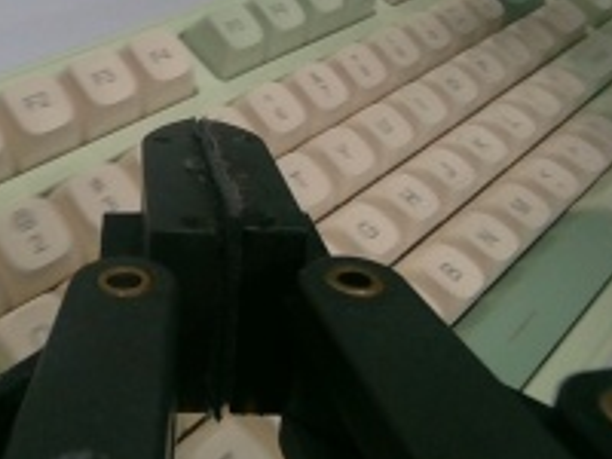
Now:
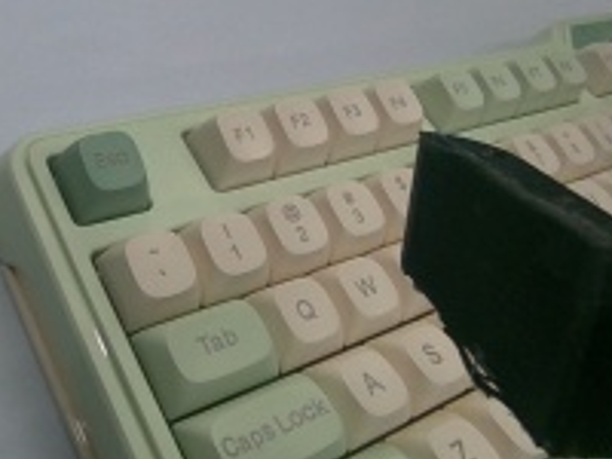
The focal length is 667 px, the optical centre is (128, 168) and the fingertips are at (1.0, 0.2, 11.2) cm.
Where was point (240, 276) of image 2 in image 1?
out of view
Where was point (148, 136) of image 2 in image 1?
out of view
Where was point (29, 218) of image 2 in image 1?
out of view
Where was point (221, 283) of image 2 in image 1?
out of view
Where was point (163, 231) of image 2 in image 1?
out of view
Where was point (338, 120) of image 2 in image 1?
[84, 93]
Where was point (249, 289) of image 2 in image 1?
out of view
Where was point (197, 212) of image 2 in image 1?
out of view
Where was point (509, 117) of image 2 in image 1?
[293, 48]
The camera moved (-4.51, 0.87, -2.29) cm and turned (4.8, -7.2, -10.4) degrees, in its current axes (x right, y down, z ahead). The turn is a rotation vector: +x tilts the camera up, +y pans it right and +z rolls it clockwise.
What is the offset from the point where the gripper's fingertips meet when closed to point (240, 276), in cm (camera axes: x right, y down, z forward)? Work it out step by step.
Match in image 1: out of view, so can't triangulate
Depth ≈ 14.3 cm
Right of the camera = (x - centre x) * depth / focal length = (240 - 128) * 14.3 / 667 = 2.4 cm
Down from the camera = (y - centre y) * depth / focal length = (276 - 168) * 14.3 / 667 = 2.3 cm
From the fingertips = (right, down, depth) - fingertips = (2.4, 2.3, 14.3) - (1.0, 0.2, 11.2) = (1.4, 2.1, 3.1) cm
Would the fingertips close on that exact spot? no
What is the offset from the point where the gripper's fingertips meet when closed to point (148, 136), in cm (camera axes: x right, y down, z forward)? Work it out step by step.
Match in image 1: out of view, so can't triangulate
Depth ≈ 17.0 cm
Right of the camera = (x - centre x) * depth / focal length = (148 - 128) * 17.0 / 667 = 0.5 cm
Down from the camera = (y - centre y) * depth / focal length = (136 - 168) * 17.0 / 667 = -0.8 cm
From the fingertips = (right, down, depth) - fingertips = (0.5, -0.8, 17.0) - (1.0, 0.2, 11.2) = (-0.5, -1.0, 5.8) cm
Would the fingertips close on that exact spot? no
